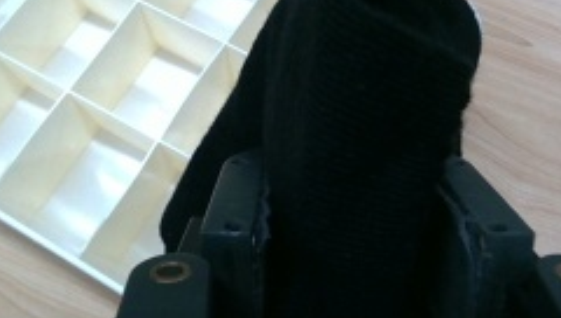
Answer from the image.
Q1. Give the depth of the folded black cloth at (365,146) relative to the camera. Report lengths in centimeters. A rough figure will do. Write numbers in words.
A1. Seven centimetres

